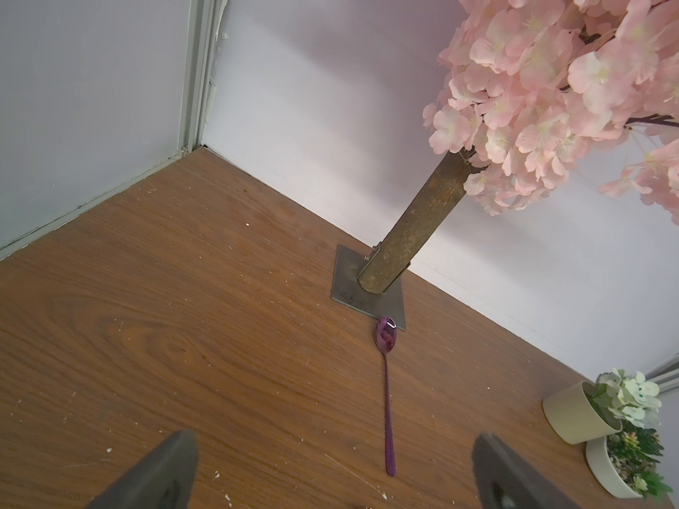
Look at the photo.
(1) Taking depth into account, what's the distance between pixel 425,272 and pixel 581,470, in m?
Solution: about 0.444m
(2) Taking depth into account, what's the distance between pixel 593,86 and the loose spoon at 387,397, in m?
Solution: about 0.370m
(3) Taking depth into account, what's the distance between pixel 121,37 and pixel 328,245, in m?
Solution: about 0.410m
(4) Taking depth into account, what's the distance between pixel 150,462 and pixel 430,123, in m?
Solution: about 0.359m
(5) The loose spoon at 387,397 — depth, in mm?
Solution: about 399mm
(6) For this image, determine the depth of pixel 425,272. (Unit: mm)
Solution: about 690mm
